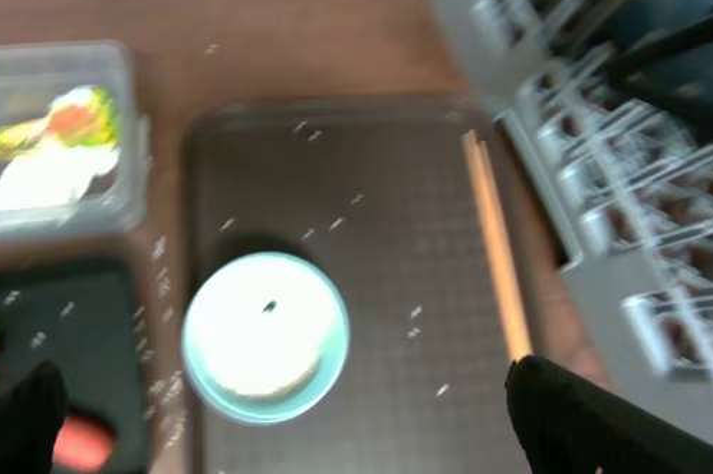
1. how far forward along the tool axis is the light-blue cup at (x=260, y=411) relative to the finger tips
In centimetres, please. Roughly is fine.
18 centimetres forward.
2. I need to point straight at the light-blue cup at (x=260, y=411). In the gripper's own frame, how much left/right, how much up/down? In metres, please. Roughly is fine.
Go 0.02 metres to the left and 0.21 metres down.
